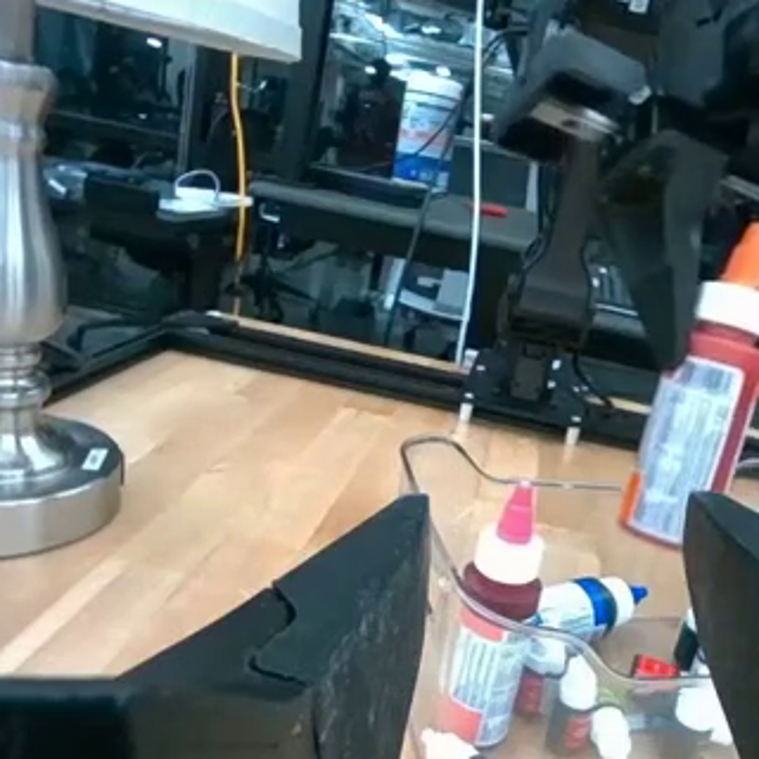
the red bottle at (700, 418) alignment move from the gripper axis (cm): right: 5.9, down: 3.9
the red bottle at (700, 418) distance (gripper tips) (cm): 16.1
